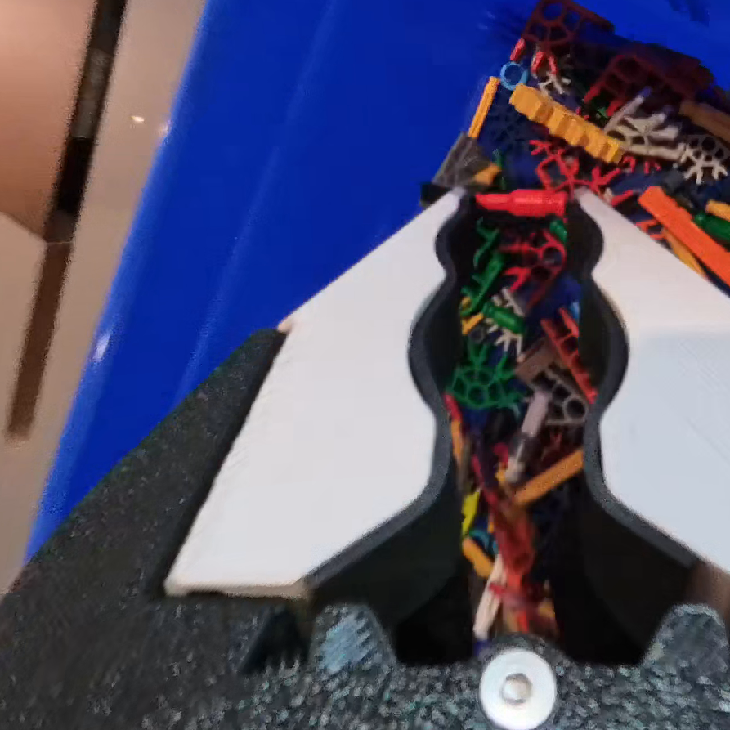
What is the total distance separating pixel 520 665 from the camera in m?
0.06

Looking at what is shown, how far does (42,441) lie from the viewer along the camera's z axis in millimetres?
405

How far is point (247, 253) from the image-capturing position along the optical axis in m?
0.18

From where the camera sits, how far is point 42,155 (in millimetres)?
358

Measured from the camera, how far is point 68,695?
0.07 m

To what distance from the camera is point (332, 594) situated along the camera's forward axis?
0.228 feet

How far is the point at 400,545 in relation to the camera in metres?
0.07

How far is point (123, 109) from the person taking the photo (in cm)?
31.9
